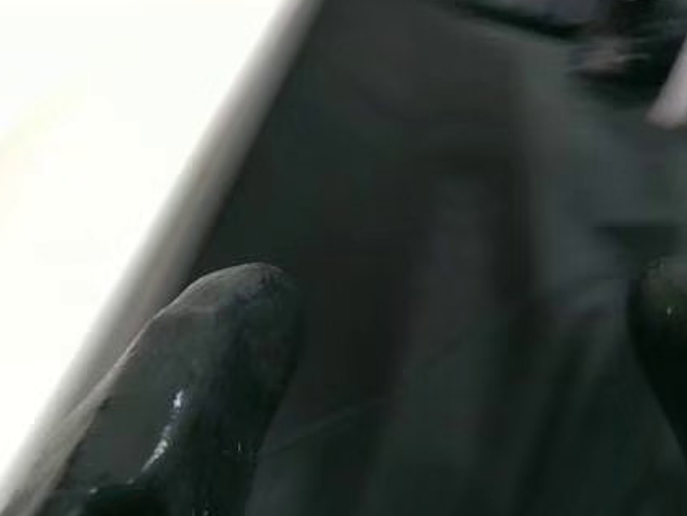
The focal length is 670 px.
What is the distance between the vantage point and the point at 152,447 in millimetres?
61

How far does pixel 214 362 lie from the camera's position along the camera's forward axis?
0.070m

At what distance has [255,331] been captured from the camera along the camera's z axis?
82 mm

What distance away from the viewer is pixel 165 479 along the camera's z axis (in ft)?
0.197

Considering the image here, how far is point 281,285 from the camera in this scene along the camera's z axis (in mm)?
94

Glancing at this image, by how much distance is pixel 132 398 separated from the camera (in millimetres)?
65

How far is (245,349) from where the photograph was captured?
0.078m

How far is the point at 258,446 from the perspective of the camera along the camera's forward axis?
85mm
